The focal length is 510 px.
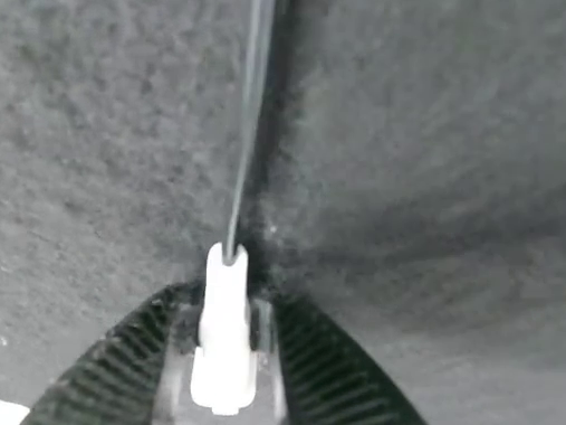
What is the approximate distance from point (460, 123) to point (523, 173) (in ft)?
0.044

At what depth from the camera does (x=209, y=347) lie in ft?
0.379

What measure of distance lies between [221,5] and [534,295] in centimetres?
7.8

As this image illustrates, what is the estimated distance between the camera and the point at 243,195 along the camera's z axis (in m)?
0.098

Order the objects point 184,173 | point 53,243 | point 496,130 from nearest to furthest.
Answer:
point 496,130 < point 184,173 < point 53,243

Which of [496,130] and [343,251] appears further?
[343,251]

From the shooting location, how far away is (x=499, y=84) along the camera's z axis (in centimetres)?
7.0

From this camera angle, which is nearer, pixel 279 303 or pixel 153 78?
pixel 153 78

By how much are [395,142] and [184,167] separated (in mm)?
40

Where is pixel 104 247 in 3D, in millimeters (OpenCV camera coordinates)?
(-45, 9, 126)

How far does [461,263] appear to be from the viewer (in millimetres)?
98

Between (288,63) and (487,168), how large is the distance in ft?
0.113

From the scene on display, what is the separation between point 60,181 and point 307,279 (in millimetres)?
59

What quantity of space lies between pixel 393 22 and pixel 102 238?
0.087 meters

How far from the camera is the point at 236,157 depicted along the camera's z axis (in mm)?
91

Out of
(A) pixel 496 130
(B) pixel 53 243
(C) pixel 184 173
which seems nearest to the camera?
(A) pixel 496 130

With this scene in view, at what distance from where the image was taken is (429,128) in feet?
0.254

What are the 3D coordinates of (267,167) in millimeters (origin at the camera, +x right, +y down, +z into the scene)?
(-3, -8, 91)

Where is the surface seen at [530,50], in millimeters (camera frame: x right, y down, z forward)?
(31, -20, 66)

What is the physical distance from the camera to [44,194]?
0.375 ft

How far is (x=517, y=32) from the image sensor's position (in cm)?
6.5

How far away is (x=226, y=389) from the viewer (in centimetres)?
12.0
